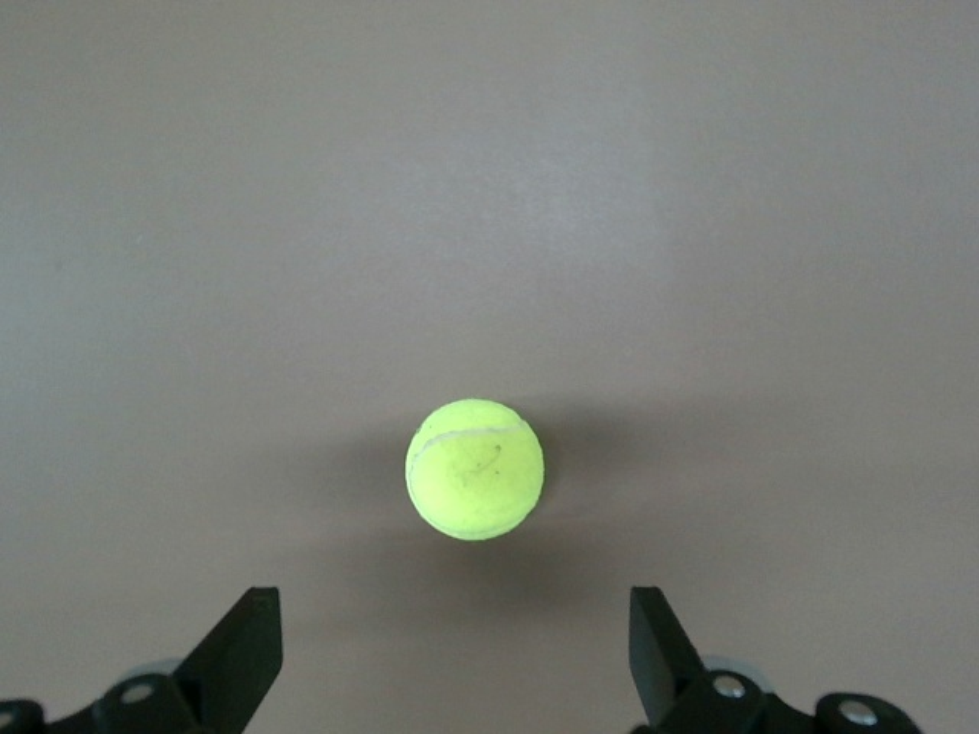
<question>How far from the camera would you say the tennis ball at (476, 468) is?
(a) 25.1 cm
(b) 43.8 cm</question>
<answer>(a) 25.1 cm</answer>
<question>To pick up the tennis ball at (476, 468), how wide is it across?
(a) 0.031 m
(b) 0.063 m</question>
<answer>(b) 0.063 m</answer>
